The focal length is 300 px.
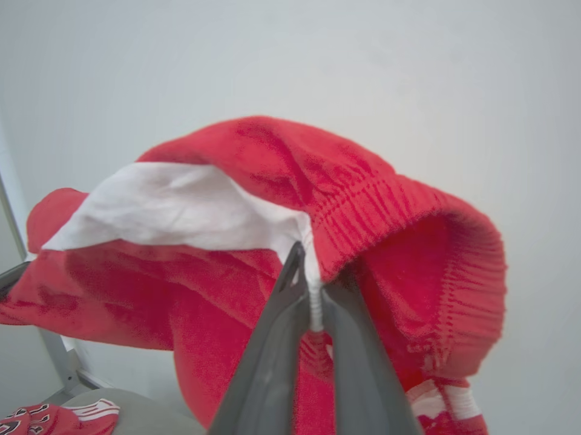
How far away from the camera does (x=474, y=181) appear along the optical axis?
0.266m

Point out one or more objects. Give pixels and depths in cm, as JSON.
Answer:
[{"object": "red jersey", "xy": [48, 416], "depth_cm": 43.9}]

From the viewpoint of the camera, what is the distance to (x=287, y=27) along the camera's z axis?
1.017 ft

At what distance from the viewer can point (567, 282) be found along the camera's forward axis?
253 mm

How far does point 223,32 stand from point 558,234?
41.9 cm

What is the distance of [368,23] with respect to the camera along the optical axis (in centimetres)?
26.8

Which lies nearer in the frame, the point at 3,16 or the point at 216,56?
the point at 216,56

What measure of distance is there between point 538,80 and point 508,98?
0.027 metres

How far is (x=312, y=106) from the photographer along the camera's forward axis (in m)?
0.320

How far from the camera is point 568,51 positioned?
211mm

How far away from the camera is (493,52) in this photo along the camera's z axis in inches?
9.05

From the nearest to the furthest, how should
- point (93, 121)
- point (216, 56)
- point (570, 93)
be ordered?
point (570, 93)
point (216, 56)
point (93, 121)

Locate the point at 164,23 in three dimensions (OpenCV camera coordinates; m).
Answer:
(-0.163, -0.252, 0.397)

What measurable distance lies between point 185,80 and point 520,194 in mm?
412

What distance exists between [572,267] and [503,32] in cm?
22.7

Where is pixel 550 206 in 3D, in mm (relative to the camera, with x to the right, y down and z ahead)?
(240, -10, 244)

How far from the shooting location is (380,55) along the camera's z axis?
27.2cm

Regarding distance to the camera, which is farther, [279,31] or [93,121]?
[93,121]
